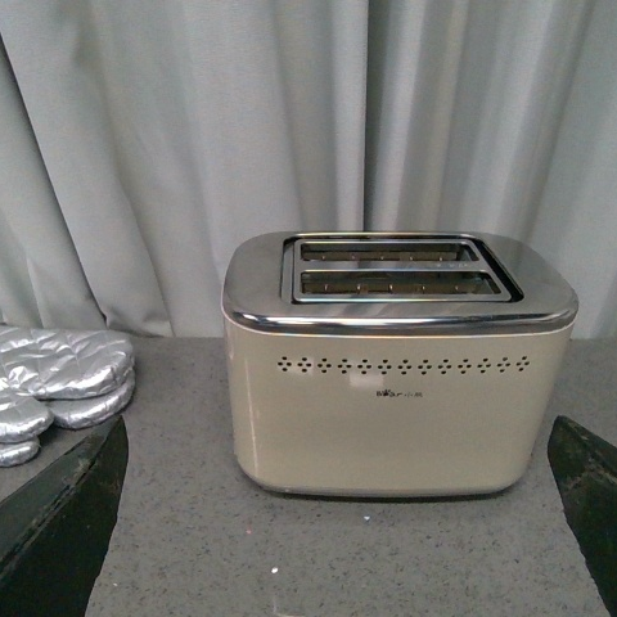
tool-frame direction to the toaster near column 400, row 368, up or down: down
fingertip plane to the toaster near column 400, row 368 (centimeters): 20.1
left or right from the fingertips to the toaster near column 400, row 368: right
